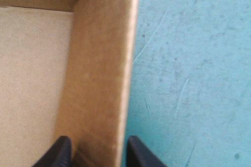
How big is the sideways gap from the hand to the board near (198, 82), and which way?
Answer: right 79 mm
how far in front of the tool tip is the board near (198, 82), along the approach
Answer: roughly 76 mm
